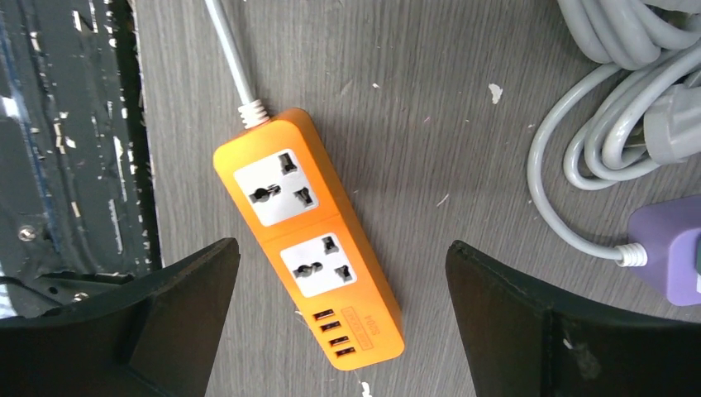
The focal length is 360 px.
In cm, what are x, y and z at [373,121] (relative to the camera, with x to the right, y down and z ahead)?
(1.5, -4.4, 19.6)

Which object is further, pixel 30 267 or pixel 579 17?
pixel 30 267

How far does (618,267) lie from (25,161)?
1.214 ft

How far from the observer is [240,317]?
0.254 metres

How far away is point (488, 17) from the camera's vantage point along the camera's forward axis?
0.173 m

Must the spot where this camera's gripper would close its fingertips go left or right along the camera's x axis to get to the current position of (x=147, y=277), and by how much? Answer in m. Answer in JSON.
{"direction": "left", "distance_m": 0.053}

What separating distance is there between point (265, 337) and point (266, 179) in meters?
0.138

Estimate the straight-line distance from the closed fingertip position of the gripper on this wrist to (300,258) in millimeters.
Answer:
53

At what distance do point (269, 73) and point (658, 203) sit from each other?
0.231 meters

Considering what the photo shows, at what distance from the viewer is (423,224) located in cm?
21.8

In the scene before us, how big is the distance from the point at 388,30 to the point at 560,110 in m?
0.097

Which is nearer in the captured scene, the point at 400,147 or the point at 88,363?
the point at 88,363

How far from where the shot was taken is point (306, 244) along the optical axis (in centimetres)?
19.3

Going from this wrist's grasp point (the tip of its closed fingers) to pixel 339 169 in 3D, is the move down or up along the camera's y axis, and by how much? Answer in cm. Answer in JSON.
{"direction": "up", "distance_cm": 3.8}

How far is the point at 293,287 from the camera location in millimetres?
204

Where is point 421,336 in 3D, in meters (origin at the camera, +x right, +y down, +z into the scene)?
(0.053, 0.094, 0.251)

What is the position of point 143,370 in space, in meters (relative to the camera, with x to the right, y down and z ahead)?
(-0.046, 0.039, 0.081)

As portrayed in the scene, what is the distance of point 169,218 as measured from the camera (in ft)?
0.744

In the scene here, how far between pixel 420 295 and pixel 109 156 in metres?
0.213

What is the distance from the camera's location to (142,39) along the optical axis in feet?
0.611

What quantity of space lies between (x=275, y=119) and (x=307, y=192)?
0.039 metres

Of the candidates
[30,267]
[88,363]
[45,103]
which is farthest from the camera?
[30,267]

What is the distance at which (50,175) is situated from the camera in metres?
0.217

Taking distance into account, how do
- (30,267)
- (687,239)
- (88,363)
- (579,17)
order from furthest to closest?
(30,267) > (687,239) > (579,17) > (88,363)

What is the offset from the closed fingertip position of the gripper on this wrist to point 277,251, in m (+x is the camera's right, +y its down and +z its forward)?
(-0.034, 0.008, 0.046)

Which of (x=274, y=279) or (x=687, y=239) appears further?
(x=274, y=279)

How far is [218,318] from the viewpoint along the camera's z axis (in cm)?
12.7
